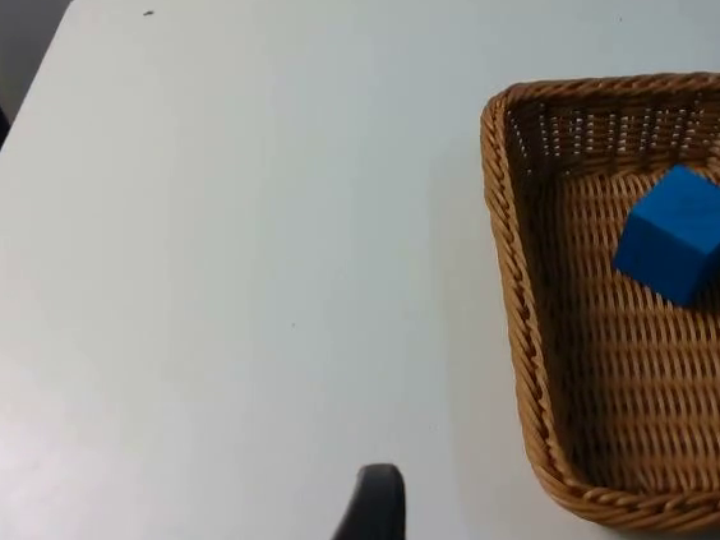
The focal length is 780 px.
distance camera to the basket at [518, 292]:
16.2 inches.
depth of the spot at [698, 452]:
15.9 inches.
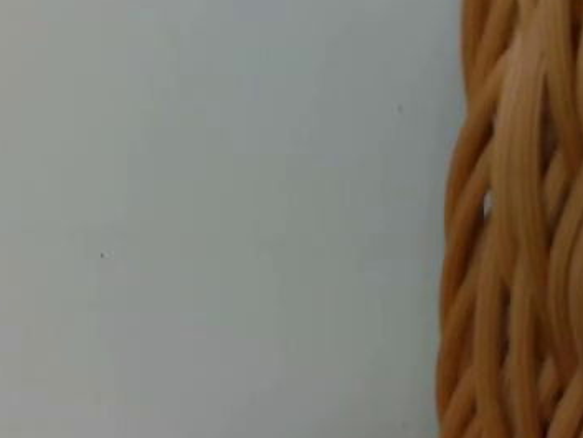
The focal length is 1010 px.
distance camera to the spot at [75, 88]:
8.2 inches.
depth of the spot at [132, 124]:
8.5 inches.
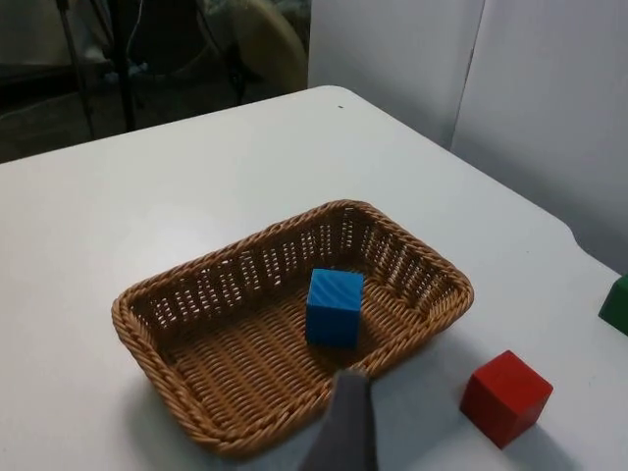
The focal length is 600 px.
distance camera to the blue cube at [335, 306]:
21.0 inches.
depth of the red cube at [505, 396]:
19.2 inches.
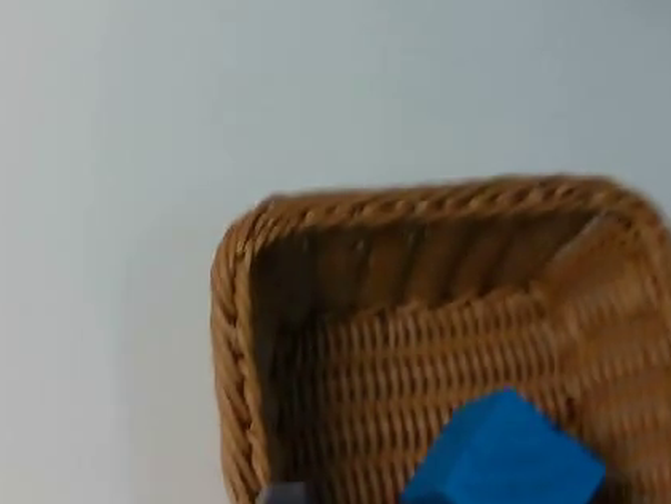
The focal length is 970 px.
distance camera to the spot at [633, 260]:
16.7 inches.
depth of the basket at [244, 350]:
14.1 inches.
